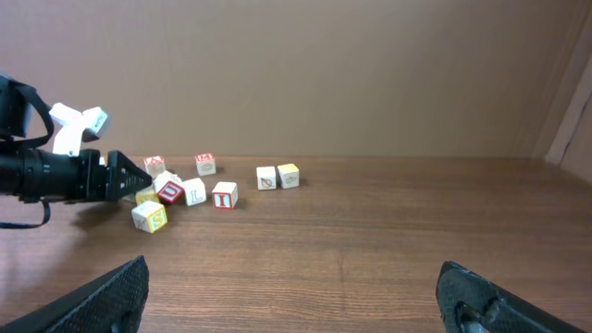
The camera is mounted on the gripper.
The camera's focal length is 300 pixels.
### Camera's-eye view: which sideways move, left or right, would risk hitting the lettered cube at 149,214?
left

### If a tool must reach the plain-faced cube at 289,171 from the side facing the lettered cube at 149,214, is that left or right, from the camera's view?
left

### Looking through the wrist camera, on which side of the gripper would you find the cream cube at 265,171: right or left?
left

